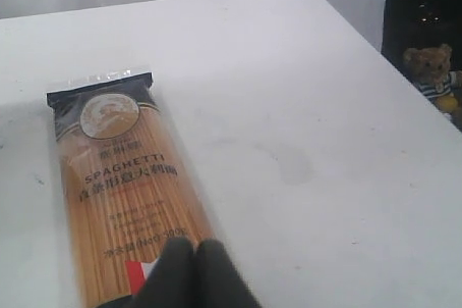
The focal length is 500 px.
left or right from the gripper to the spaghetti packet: left
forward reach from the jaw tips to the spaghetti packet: 20.0cm
